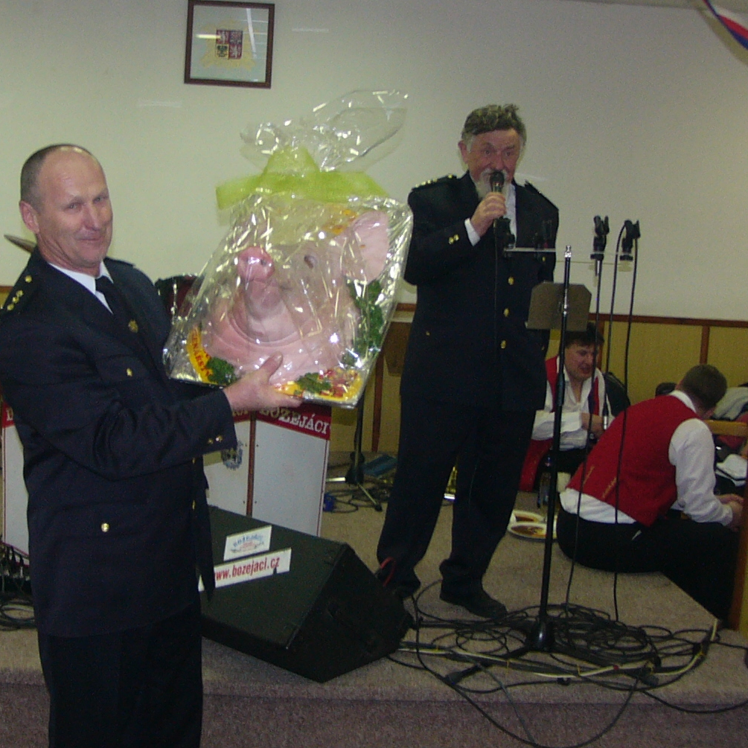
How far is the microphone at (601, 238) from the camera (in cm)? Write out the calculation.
Edge pixels: (603, 216), (599, 261)
Real size across the line of sight ≈ 13.9 cm
Size in pixels = sqrt((603 - 599)^2 + (261 - 216)^2) = 45 px
Focal length ≈ 1200 px
Distance from the camera = focal length * real size / size in pixels = 1200 * 13.9 / 45 = 370.7 cm
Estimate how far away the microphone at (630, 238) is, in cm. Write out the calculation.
Edge pixels: (631, 220), (628, 261)
Real size across the line of sight ≈ 12.8 cm
Size in pixels = sqrt((631 - 628)^2 + (261 - 220)^2) = 41 px
Distance from the camera = focal length * real size / size in pixels = 1200 * 12.8 / 41 = 374.6 cm
